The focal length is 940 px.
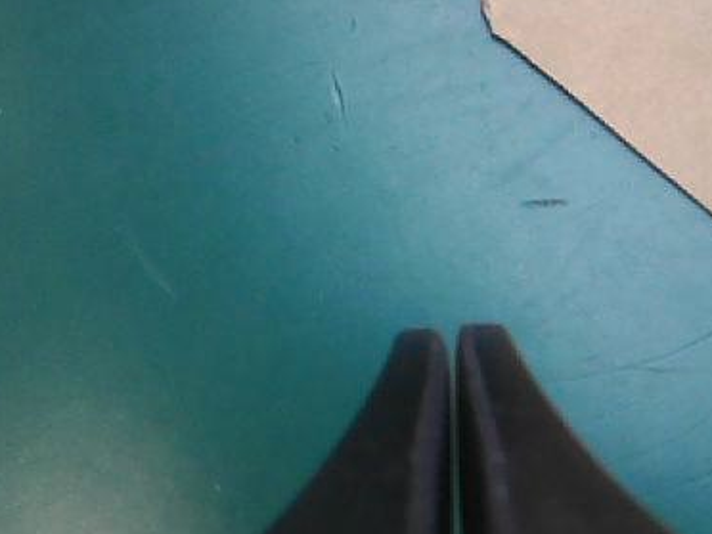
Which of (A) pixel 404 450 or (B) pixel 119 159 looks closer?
(A) pixel 404 450

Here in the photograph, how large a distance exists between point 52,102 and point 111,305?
0.154 feet

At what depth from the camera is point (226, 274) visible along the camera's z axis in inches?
8.17

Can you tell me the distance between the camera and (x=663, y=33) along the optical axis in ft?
0.65

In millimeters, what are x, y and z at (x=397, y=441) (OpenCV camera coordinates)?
(4, 16, 91)

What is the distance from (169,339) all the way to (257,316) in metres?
0.02

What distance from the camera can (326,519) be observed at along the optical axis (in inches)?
3.13

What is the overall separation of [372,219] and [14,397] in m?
0.08

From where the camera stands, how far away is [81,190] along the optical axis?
0.21 meters

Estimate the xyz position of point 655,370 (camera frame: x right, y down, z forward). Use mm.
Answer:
(62, 22, 197)

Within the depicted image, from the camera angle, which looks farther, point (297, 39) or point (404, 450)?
point (297, 39)

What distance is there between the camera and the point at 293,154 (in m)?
0.21

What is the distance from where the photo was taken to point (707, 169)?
0.20 meters

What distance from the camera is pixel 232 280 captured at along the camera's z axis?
20.7 centimetres

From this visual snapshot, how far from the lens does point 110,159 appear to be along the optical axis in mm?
212

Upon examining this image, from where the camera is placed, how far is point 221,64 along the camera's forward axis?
0.21 m

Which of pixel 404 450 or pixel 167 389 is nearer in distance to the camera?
pixel 404 450

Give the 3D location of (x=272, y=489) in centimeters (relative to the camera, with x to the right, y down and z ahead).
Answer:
(-1.6, 4.5, 20.3)

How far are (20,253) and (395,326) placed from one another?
3.22 inches

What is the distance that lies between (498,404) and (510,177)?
11.3 centimetres

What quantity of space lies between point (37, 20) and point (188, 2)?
1.33 inches
